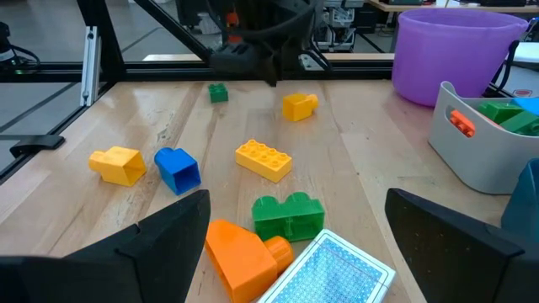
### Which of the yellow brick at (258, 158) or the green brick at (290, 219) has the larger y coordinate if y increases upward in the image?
the yellow brick

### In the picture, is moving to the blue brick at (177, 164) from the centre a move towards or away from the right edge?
away from

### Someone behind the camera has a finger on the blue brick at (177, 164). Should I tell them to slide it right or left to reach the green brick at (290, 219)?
right

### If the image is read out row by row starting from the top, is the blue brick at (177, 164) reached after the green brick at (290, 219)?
no

